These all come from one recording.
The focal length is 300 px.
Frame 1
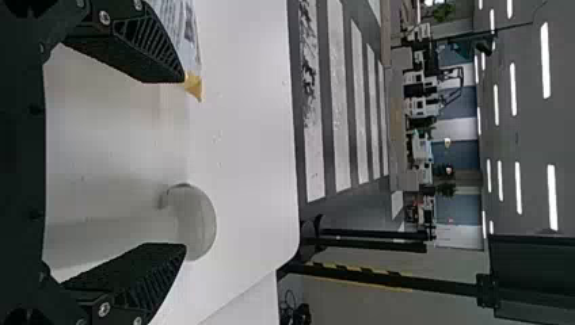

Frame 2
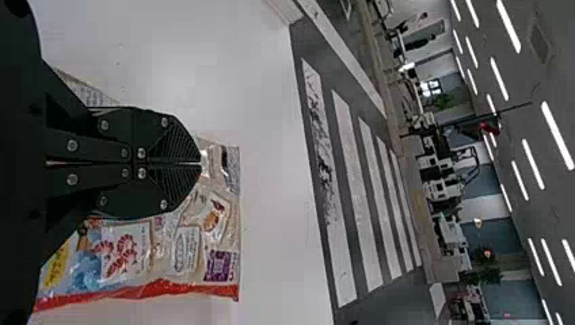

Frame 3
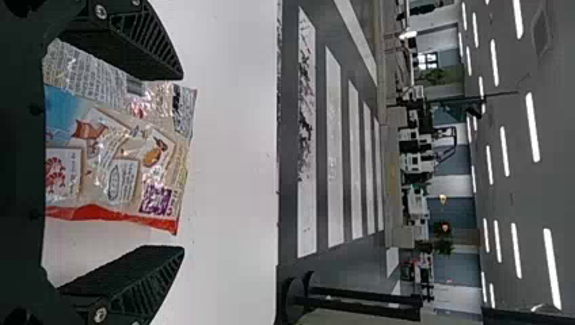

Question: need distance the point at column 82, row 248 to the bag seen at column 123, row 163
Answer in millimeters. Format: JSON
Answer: {"value_mm": 89}

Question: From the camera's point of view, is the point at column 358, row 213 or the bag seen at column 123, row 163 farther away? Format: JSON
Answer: {"value": "point at column 358, row 213"}

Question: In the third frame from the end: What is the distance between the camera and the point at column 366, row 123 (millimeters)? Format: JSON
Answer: {"value_mm": 4505}

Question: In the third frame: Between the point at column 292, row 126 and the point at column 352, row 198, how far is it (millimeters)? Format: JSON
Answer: {"value_mm": 1898}

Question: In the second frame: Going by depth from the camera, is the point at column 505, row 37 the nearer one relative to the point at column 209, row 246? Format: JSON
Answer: {"value": false}

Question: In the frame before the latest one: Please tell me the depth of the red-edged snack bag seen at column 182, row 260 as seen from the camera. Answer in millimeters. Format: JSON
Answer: {"value_mm": 228}

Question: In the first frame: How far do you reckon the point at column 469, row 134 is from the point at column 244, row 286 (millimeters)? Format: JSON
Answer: {"value_mm": 13566}

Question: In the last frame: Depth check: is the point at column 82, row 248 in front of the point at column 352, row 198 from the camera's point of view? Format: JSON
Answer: {"value": true}

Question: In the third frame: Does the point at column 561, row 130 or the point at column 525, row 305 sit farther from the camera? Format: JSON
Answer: {"value": "point at column 525, row 305"}

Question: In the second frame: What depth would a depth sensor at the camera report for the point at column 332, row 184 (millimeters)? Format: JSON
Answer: {"value_mm": 2726}

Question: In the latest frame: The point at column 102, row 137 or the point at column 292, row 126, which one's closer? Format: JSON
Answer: {"value": "point at column 102, row 137"}

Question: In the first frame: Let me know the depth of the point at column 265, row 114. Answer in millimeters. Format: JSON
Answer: {"value_mm": 477}

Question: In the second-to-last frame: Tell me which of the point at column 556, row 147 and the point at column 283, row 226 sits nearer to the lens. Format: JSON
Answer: {"value": "point at column 283, row 226"}

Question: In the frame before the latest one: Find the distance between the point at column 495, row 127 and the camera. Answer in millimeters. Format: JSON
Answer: {"value_mm": 5569}

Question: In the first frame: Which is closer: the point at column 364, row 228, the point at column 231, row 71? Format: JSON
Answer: {"value": "point at column 231, row 71"}

